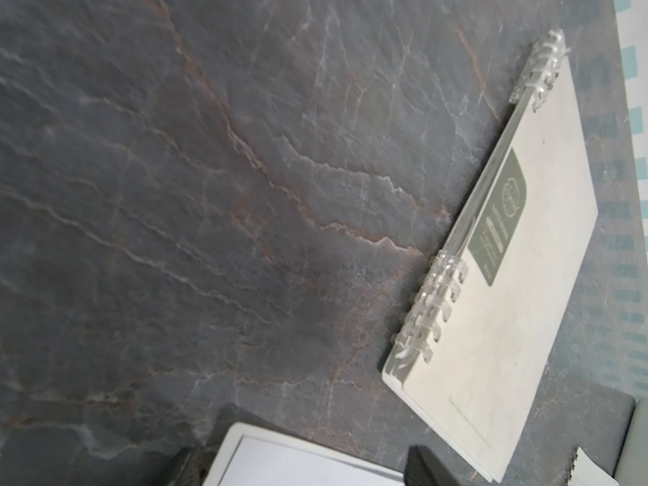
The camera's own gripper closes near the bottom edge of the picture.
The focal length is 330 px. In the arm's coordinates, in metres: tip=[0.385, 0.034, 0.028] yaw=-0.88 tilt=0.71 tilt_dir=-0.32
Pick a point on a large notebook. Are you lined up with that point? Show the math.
Large notebook: at (466, 360)
Where the gripper would land, going straight down: (265, 439)
Offset right in the image: about 0.108 m
Offset up in the image: about 0.007 m
Image right, in the arm's axes = (cos(yaw), sin(yaw)) = (cos(-0.88), sin(-0.88)) = (0.637, -0.771)
Image up, in the arm's axes = (-sin(yaw), cos(yaw)) = (0.771, 0.637)
Move = offset right * image right + offset up * image up = 0.108 * (0.637, -0.771) + 0.007 * (0.771, 0.637) = (0.074, -0.079) m
Goal = tip + move = (0.385, 0.034) + (0.074, -0.079) = (0.459, -0.045) m
Length of the move = sqrt(0.074^2 + (-0.079)^2) = 0.108 m
Lined up (within 0.02 m)? 0.108 >= 0.02, so no
